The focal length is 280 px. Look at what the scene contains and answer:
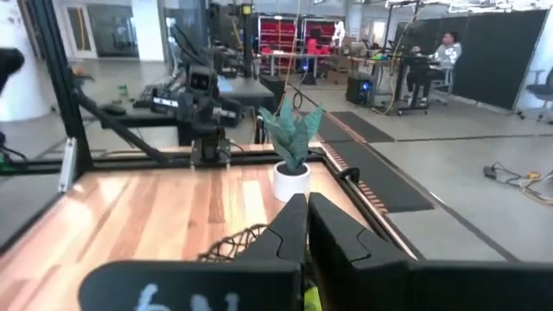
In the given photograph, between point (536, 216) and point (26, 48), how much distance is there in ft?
20.089

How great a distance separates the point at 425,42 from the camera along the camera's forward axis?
5197 millimetres

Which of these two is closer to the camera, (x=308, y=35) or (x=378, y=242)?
(x=378, y=242)

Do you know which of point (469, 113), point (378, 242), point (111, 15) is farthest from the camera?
point (469, 113)

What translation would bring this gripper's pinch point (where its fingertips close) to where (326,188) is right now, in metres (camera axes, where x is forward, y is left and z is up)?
(0.671, -0.118, -0.066)

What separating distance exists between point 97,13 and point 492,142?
254.61 inches

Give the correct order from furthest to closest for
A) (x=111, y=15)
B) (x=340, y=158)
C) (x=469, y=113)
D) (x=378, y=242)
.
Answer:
(x=469, y=113) → (x=111, y=15) → (x=340, y=158) → (x=378, y=242)

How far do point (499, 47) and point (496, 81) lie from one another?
1.948 ft

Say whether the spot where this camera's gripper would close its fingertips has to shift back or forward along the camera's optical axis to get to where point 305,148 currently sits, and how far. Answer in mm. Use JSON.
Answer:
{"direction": "forward", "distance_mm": 561}

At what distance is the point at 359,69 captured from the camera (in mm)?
5710

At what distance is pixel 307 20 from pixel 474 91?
3.496 metres

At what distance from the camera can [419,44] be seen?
520.3 centimetres

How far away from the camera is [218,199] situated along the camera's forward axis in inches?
28.08

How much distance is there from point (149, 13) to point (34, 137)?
8.923 ft

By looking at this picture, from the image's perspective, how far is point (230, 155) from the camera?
896 millimetres

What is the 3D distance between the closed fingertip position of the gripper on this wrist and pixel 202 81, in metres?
0.566

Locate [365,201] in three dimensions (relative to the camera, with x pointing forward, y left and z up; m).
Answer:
(0.698, -0.213, -0.108)

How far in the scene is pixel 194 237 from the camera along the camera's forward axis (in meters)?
0.578

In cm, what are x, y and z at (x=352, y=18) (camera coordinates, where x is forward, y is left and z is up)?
(529.5, -137.2, 267.2)

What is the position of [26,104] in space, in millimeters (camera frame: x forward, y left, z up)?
(3802, 3495, 740)

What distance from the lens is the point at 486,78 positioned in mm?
5146

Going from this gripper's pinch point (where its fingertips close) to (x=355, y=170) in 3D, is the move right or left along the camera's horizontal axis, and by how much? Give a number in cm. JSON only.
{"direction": "right", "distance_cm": 21.3}

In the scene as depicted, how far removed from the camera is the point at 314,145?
3.479ft

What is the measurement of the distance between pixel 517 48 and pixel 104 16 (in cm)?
704.8

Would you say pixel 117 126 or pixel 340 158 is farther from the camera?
pixel 340 158

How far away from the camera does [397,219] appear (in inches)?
84.26

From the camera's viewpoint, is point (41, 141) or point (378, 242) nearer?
point (378, 242)
